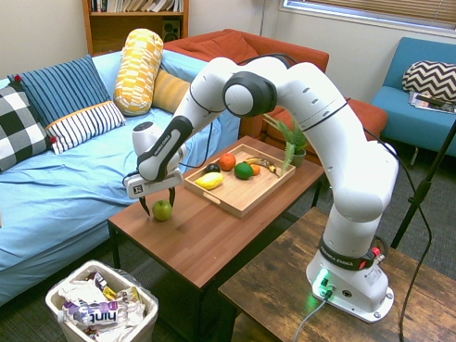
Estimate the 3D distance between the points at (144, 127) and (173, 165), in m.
0.155
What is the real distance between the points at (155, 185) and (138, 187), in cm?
5.8
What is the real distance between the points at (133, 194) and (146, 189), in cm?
4.7
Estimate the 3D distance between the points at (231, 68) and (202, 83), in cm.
8.0
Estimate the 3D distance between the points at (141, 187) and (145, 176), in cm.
17.1
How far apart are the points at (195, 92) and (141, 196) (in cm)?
47.9
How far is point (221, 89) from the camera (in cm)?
90.1
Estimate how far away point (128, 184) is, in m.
1.238
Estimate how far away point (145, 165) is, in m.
1.072
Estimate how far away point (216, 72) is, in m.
0.887
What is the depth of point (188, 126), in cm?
96.4
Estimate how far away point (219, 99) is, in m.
0.921
